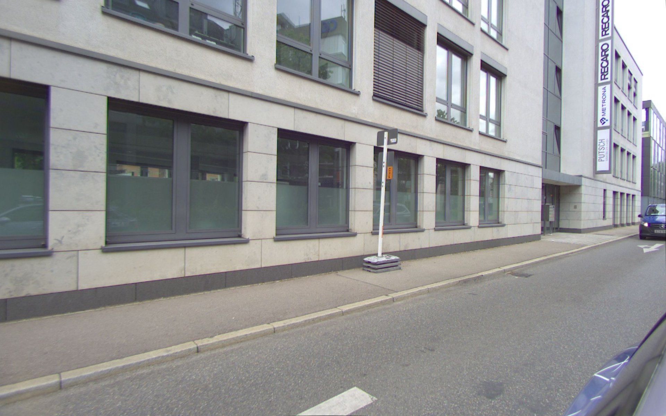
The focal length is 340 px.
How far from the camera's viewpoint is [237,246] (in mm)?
5911

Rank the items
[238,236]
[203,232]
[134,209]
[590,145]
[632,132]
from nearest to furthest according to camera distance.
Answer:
1. [134,209]
2. [203,232]
3. [238,236]
4. [590,145]
5. [632,132]

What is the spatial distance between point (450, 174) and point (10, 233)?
10236mm

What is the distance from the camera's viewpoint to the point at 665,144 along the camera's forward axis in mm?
44715

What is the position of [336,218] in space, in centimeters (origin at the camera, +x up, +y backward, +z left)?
(-30, -773, -18)

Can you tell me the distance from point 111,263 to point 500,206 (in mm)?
12804

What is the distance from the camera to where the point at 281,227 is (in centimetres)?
675

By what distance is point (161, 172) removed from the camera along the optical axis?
5337 millimetres

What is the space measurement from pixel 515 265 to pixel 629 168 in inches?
1133

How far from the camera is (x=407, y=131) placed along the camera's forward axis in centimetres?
897

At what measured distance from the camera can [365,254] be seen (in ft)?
26.2

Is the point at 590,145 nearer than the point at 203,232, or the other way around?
the point at 203,232

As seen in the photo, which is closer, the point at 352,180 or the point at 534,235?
the point at 352,180

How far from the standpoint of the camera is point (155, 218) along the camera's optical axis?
5293 mm

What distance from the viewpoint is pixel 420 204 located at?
9674mm

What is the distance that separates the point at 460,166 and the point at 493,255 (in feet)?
10.0

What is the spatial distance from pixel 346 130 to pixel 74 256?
531 centimetres

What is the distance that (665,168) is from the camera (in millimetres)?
44498

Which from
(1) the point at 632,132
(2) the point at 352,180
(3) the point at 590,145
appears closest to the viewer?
(2) the point at 352,180

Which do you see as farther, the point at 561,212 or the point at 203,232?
the point at 561,212

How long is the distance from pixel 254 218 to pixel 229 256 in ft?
2.52

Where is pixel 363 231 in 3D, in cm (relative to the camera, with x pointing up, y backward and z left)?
(-60, -796, -80)

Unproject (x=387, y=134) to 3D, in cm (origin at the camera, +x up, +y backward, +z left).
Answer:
(149, -766, -132)
